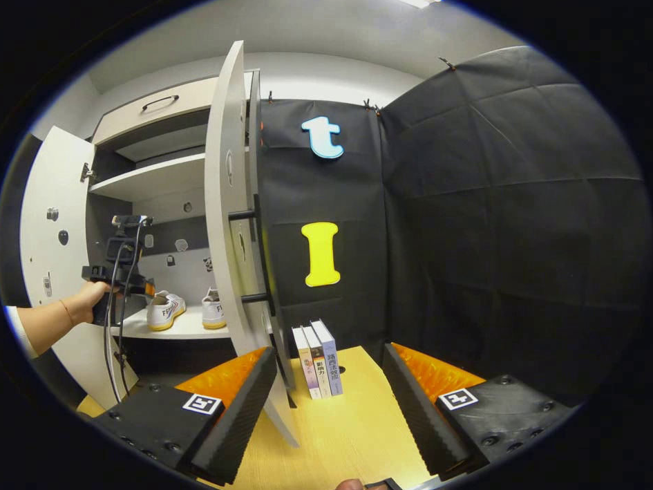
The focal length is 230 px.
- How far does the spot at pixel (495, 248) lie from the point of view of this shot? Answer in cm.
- 55.2 cm.
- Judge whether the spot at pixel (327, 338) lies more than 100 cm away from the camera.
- No.
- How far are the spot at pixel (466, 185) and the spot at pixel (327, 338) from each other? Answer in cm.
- 72.5 cm.
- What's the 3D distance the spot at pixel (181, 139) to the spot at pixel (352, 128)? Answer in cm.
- 88.1 cm.
